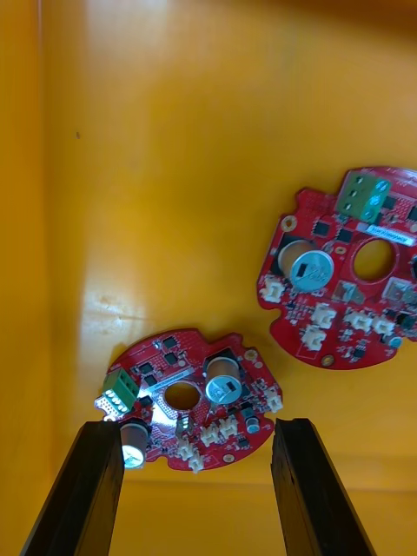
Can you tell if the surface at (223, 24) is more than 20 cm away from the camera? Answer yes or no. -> No
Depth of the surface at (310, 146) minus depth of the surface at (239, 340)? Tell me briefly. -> Looks like -3.8 cm.
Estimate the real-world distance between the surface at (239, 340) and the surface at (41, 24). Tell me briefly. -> roughly 14.1 cm
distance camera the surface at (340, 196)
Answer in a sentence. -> It's 13.0 cm away.
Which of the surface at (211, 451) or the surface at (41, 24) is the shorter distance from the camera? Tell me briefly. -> Going with the surface at (41, 24).
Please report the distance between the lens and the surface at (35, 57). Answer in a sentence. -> The surface at (35, 57) sits about 10.6 cm away.
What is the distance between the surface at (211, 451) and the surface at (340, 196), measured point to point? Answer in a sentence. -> My estimate is 14.7 cm.
